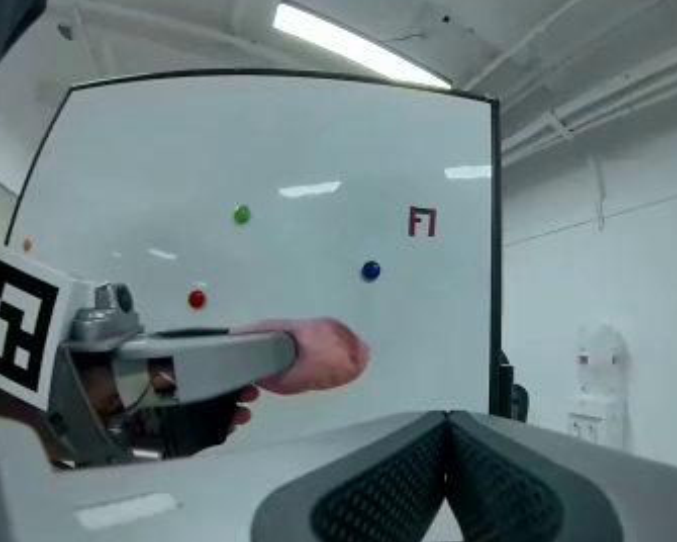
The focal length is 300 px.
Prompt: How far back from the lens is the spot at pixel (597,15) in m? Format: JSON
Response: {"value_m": 1.33}

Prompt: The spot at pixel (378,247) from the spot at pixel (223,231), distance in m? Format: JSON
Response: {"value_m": 0.28}

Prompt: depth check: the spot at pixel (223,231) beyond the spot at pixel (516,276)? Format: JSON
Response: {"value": false}

